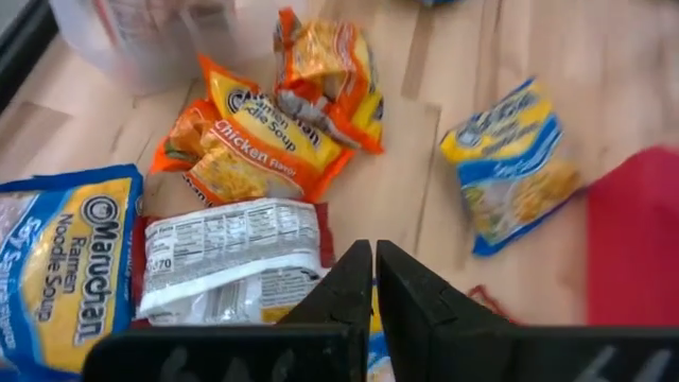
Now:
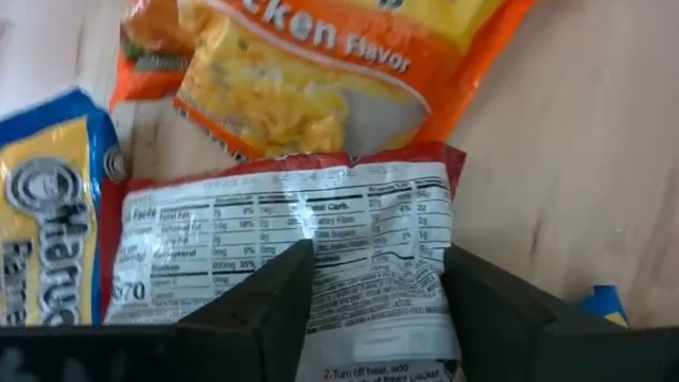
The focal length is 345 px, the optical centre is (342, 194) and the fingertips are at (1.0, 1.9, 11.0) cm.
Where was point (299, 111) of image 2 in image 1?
[247, 185]
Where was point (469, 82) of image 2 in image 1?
[322, 184]
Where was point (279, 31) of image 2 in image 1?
[245, 153]
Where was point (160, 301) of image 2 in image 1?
[177, 267]
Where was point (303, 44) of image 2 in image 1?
[254, 159]
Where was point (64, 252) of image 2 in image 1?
[102, 247]
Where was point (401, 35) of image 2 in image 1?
[293, 162]
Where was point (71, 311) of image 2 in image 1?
[105, 278]
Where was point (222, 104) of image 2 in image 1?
[211, 178]
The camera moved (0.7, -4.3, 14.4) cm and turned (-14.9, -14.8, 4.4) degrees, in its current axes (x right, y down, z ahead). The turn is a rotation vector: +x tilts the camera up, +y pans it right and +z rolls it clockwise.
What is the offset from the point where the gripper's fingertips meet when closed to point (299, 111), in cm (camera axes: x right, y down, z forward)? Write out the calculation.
Same point in image 1: (247, 185)
Lens distortion: small
Corrected for the turn = (247, 185) rotated by (14.9, 14.8, -4.4) degrees = (333, 98)
Parallax in x = 333 − 299 = 34 px
Pixels from centre = 333 − 342 = -9 px
Depth = (focal length × move right − pixels from centre × move ahead) / parallax = (345 × 0.7 − (-9) × 14.4) / 34 = (241.5 − (-129.6)) / 34 = 371.1 / 34 = 10.9 cm
Right of the camera = (x − centre x) × depth / focal length = (299 − 342) × 10.9 / 345 = -1.4 cm
Down from the camera = (y − centre y) × depth / focal length = (111 − 194) × 10.9 / 345 = -2.6 cm
Offset = (right, down, depth) − fingertips = (-1.4, -2.6, 10.9) − (1.0, 1.9, 11.0) = (-2.4, -4.5, -0.1) cm
Between the fingers? no
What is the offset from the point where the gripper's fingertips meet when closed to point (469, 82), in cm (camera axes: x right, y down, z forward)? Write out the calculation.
Same point in image 1: (322, 184)
Lens distortion: small
Corrected for the turn = (322, 184) rotated by (14.9, 14.8, -4.4) degrees = (409, 88)
Parallax in x = 409 − 469 = -60 px
Pixels from centre = 409 − 342 = 67 px
Depth = (focal length × move right − pixels from centre × move ahead) / parallax = (345 × 0.7 − 67 × 14.4) / (-60) = (241.5 − 964.8) / (-60) = -723.3 / (-60) = 12.1 cm
Right of the camera = (x − centre x) × depth / focal length = (469 − 342) × 12.1 / 345 = 4.5 cm
Down from the camera = (y − centre y) × depth / focal length = (82 − 194) × 12.1 / 345 = -3.9 cm
Offset = (right, down, depth) − fingertips = (4.5, -3.9, 12.1) − (1.0, 1.9, 11.0) = (3.5, -5.8, 1.1) cm
Between the fingers? no
